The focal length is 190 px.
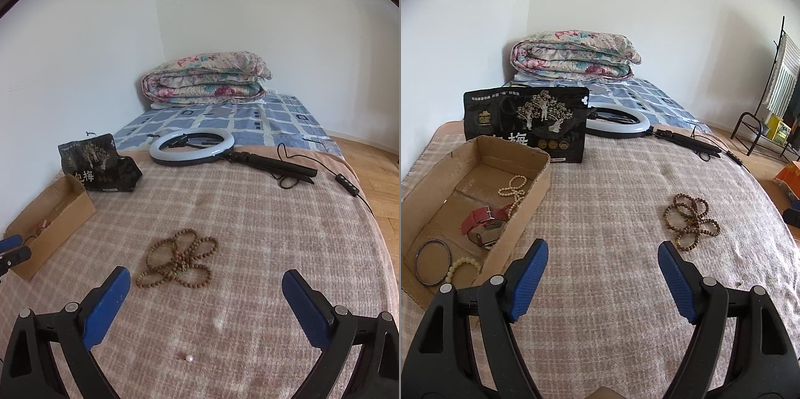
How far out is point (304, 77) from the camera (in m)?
1.098

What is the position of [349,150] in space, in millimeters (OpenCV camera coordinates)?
(1194, -425, 1141)

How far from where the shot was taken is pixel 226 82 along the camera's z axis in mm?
917

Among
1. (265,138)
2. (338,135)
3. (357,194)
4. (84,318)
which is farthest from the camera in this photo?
(338,135)

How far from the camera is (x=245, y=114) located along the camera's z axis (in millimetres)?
815

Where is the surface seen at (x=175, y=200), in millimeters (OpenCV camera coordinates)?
(-48, 1, 382)

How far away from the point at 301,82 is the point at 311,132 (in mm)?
902

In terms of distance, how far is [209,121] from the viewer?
783mm

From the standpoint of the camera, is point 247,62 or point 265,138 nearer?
point 265,138

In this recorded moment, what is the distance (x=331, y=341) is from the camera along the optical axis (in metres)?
0.042

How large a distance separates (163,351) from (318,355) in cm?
19.2

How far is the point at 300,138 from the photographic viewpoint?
0.580m

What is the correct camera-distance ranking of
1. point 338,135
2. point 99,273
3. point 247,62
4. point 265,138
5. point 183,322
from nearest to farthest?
point 183,322 < point 99,273 < point 265,138 < point 247,62 < point 338,135

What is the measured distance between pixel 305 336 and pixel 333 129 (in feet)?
5.693

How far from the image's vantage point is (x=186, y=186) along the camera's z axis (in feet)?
1.359

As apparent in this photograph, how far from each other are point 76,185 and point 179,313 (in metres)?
0.400

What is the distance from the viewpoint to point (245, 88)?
925 mm

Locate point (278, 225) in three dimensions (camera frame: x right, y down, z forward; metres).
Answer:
(0.133, 0.043, 0.299)

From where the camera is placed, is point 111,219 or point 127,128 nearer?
point 111,219

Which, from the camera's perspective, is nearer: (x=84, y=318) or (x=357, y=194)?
(x=84, y=318)

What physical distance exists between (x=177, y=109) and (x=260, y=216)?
0.912 metres

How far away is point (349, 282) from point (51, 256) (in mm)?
552

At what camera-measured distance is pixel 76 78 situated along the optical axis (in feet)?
1.886
